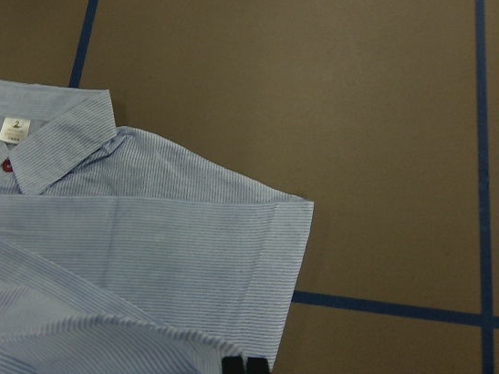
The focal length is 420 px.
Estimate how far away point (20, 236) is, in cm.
37.4
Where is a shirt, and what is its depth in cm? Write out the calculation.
Pixel: (165, 228)
Endpoints: (74, 272), (146, 131)
Span in pixels = √((146 - 74)² + (272 - 131)²) = 158 px
True span ≈ 14.1 cm
Depth = focal length × true span / span in pixels = 420 × 14.1 / 158 = 37.5 cm
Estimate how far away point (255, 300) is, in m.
0.358
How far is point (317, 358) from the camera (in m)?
0.350
